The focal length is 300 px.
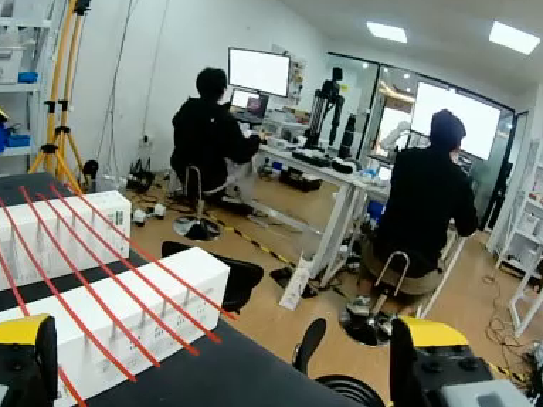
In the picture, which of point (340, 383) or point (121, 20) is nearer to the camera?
point (340, 383)

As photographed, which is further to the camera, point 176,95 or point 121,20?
point 176,95

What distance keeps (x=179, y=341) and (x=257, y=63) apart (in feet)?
8.079

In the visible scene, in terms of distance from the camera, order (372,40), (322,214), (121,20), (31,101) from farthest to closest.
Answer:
(372,40)
(322,214)
(121,20)
(31,101)

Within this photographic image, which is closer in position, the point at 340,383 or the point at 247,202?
the point at 340,383

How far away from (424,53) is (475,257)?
3.319 meters

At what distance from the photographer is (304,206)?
3.464 m

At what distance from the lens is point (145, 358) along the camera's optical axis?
0.929 ft

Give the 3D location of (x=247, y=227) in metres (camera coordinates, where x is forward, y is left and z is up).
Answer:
(2.526, 0.203, -0.204)

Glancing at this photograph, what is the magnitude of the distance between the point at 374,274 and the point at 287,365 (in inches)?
46.39

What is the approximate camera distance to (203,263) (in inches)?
14.03

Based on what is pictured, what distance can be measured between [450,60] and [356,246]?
3.788 meters

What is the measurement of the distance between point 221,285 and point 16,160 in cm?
243.7

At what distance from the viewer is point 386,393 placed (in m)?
1.177

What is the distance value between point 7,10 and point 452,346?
2.219m

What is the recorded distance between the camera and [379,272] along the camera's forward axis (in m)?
1.388

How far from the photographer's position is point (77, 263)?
0.397m

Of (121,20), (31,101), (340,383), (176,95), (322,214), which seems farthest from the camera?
(322,214)

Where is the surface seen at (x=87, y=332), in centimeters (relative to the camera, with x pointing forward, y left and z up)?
(19.9, 15.0, -11.2)

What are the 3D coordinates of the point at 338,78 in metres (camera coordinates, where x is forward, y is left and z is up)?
(3.878, -0.983, 1.723)

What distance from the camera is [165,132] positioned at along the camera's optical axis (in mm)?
3039

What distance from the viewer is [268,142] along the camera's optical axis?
6.800 ft

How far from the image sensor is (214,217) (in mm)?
2544
